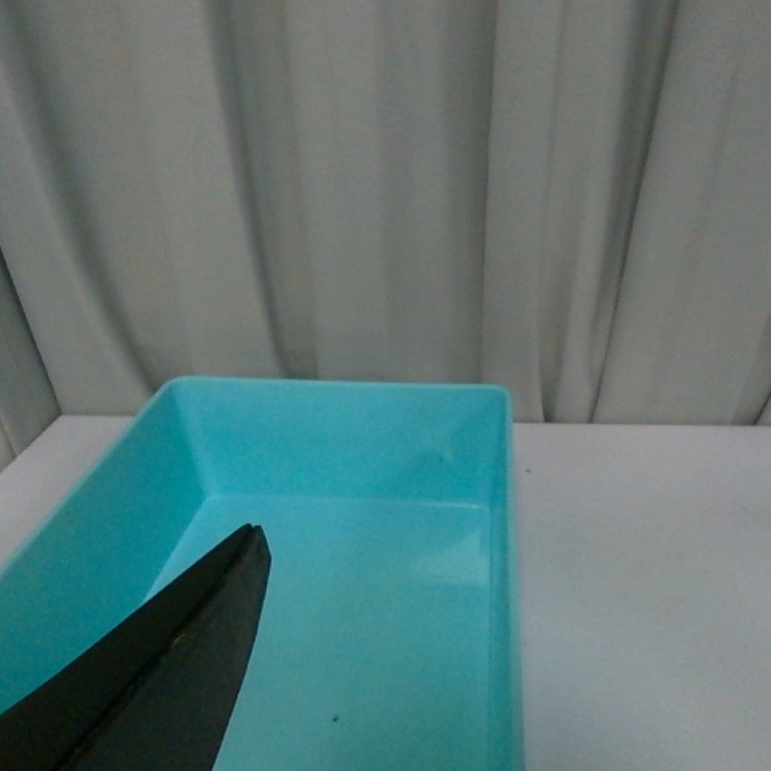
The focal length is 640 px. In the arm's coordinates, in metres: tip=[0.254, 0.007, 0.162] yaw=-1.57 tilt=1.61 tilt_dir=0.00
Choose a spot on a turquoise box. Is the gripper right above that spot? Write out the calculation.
Turquoise box: pixel (185, 530)
Where the gripper would land: below the picture
Error right in the picture ≈ -0.201 m
Error up in the picture ≈ 0.288 m
Picture right, in the arm's axes = (cos(yaw), sin(yaw)) = (cos(-1.57), sin(-1.57)) = (0.001, -1.000)
Picture up, in the arm's axes = (-sin(yaw), cos(yaw)) = (1.000, 0.001)
Move = error right × picture right + error up × picture up = -0.201 × (0.001, -1.000) + 0.288 × (1.000, 0.001) = (0.288, 0.201) m
Goal = tip + move = (0.254, 0.007) + (0.288, 0.201) = (0.542, 0.208) m
Length of the move = √(0.288² + 0.201²) = 0.351 m
Lined up (within 0.02 m)? 0.351 ≥ 0.02, so no
